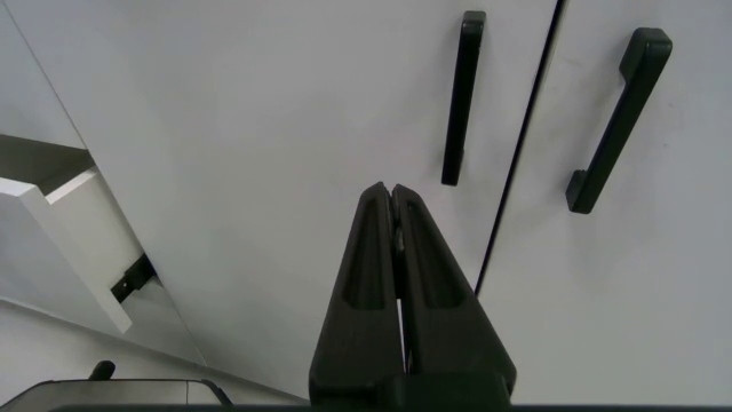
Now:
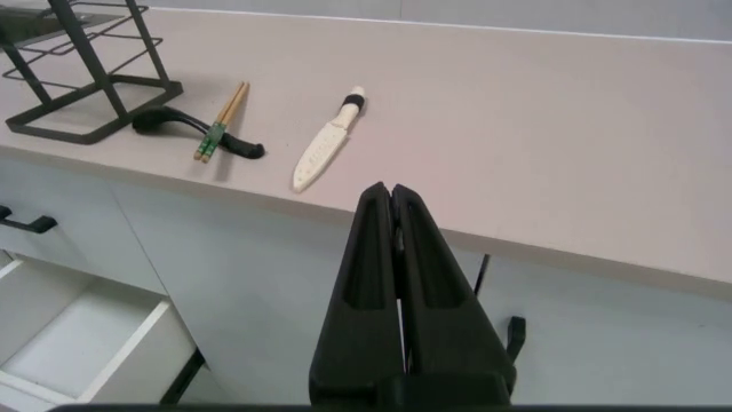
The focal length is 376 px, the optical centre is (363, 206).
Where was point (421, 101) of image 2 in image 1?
out of view
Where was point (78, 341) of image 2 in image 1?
out of view
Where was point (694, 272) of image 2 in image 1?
out of view
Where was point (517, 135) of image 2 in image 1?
out of view
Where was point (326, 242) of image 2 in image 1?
out of view
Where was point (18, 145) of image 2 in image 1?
out of view
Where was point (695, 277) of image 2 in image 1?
out of view
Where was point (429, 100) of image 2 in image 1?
out of view
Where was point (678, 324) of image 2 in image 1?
out of view
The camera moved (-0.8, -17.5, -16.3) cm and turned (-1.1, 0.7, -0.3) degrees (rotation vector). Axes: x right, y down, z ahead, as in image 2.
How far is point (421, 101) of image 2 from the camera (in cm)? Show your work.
Same point in image 1: out of view, so can't triangulate
Estimated depth ≈ 40.0 cm
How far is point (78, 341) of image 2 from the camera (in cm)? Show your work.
Same point in image 1: out of view, so can't triangulate
Estimated depth ≈ 62.9 cm
